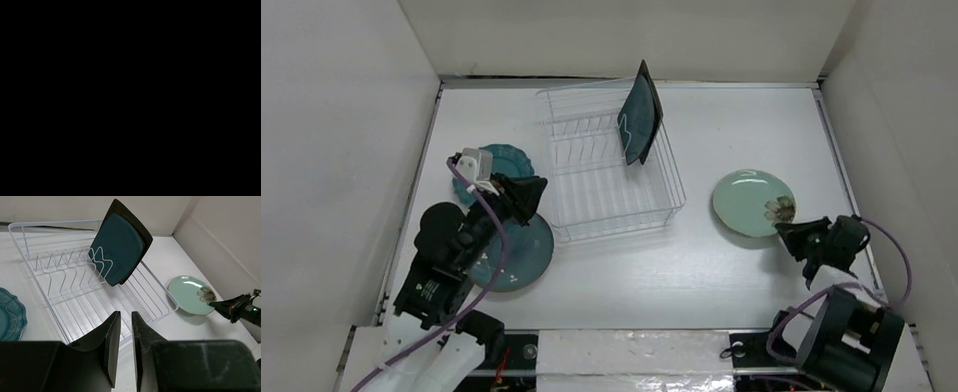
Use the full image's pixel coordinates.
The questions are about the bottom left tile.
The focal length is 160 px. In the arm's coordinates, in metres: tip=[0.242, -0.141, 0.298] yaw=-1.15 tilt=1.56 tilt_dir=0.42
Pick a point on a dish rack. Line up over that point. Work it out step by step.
Dish rack: pixel (82, 294)
Where the gripper would land: (83, 377)
Offset right in the picture ~ -0.043 m
Offset up in the picture ~ 0.225 m
Picture right, in the arm's axes = (cos(yaw), sin(yaw)) = (cos(-1.15), sin(-1.15)) = (0.408, -0.913)
Picture up, in the arm's axes = (-sin(yaw), cos(yaw)) = (0.913, 0.408)
Move = offset right * picture right + offset up * picture up = -0.043 * (0.408, -0.913) + 0.225 * (0.913, 0.408) = (0.188, 0.131) m
Goal = tip + move = (0.242, -0.141) + (0.188, 0.131) = (0.430, -0.010) m
Length of the move = sqrt(0.188**2 + 0.131**2) = 0.229 m
Lined up to begin with (within 0.02 m)? 0.229 >= 0.02, so no
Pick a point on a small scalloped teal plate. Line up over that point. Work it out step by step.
Small scalloped teal plate: pixel (8, 318)
Where the gripper would land: (83, 377)
Offset right in the picture ~ -0.187 m
Offset up in the picture ~ 0.103 m
Picture right, in the arm's axes = (cos(yaw), sin(yaw)) = (cos(-1.15), sin(-1.15)) = (0.408, -0.913)
Picture up, in the arm's axes = (-sin(yaw), cos(yaw)) = (0.913, 0.408)
Move = offset right * picture right + offset up * picture up = -0.187 * (0.408, -0.913) + 0.103 * (0.913, 0.408) = (0.018, 0.213) m
Goal = tip + move = (0.242, -0.141) + (0.018, 0.213) = (0.260, 0.072) m
Length of the move = sqrt(0.018**2 + 0.213**2) = 0.214 m
Lined up to begin with (within 0.02 m)? 0.214 >= 0.02, so no
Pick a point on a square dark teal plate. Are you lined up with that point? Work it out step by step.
Square dark teal plate: pixel (118, 249)
Where the gripper would land: (83, 377)
Offset right in the picture ~ 0.029 m
Offset up in the picture ~ 0.324 m
Picture right, in the arm's axes = (cos(yaw), sin(yaw)) = (cos(-1.15), sin(-1.15)) = (0.408, -0.913)
Picture up, in the arm's axes = (-sin(yaw), cos(yaw)) = (0.913, 0.408)
Move = offset right * picture right + offset up * picture up = 0.029 * (0.408, -0.913) + 0.324 * (0.913, 0.408) = (0.308, 0.106) m
Goal = tip + move = (0.242, -0.141) + (0.308, 0.106) = (0.550, -0.035) m
Length of the move = sqrt(0.308**2 + 0.106**2) = 0.326 m
Lined up (within 0.02 m)? 0.326 >= 0.02, so no
